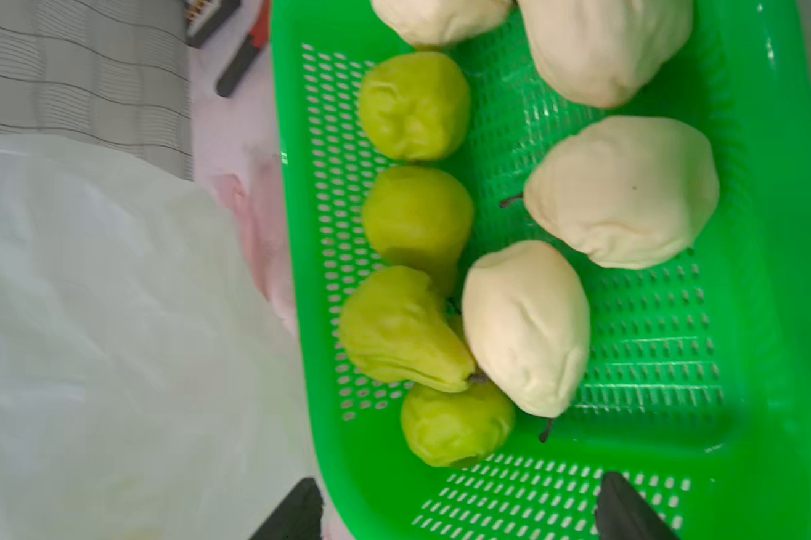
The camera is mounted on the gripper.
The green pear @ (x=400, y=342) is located 13.2 centimeters from the end effector's fingertips.
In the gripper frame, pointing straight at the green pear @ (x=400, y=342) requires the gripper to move down.
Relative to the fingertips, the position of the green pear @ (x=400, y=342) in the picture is higher.
